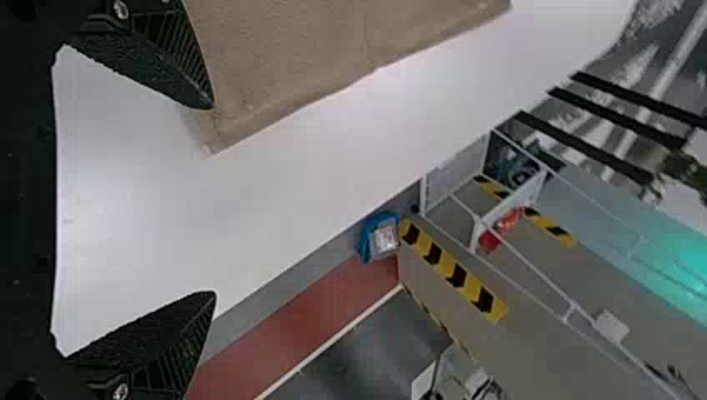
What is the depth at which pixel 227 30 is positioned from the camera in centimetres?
22.2

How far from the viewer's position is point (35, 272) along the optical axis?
0.100m

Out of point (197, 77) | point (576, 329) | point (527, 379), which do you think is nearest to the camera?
point (197, 77)

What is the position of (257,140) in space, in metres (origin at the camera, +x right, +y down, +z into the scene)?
(-0.081, -0.046, 0.290)

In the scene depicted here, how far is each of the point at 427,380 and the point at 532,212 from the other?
550.9 centimetres

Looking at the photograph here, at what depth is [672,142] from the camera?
1829 mm

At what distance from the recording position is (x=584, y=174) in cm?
238.8

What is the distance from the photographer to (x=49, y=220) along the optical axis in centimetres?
10.3

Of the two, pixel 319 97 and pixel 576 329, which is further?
pixel 576 329

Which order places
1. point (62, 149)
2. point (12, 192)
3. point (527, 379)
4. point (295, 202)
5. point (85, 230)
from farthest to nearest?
point (527, 379)
point (295, 202)
point (85, 230)
point (62, 149)
point (12, 192)

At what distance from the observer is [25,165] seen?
97mm

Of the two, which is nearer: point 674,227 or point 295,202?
point 295,202

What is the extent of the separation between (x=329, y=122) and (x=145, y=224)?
0.553 feet

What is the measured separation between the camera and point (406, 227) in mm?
2269

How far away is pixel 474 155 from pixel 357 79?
6.811 feet

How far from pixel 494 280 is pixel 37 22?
82.26 inches

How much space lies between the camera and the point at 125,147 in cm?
22.9

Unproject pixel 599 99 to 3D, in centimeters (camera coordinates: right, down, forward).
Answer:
(228.9, -94.6, 341.5)

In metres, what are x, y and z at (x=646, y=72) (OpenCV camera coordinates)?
(3.045, -1.337, 3.802)

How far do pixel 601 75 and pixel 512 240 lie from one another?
2.009m

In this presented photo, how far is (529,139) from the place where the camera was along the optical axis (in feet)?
9.024

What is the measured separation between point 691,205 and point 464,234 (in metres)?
4.829
